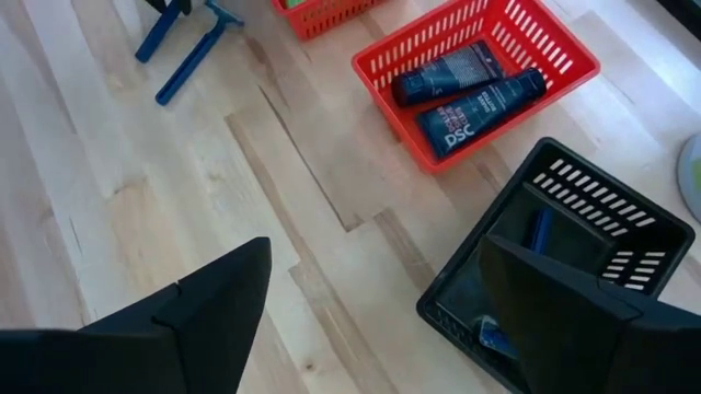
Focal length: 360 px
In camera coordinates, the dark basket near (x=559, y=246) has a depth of 27.9 centimeters.
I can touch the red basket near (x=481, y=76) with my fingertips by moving 10.5 centimeters to the right, 4.4 centimeters up and 23.3 centimeters forward.
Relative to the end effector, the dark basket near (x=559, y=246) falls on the right.
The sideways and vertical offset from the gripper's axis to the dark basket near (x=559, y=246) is 15.4 centimeters to the right and 8.0 centimeters down.
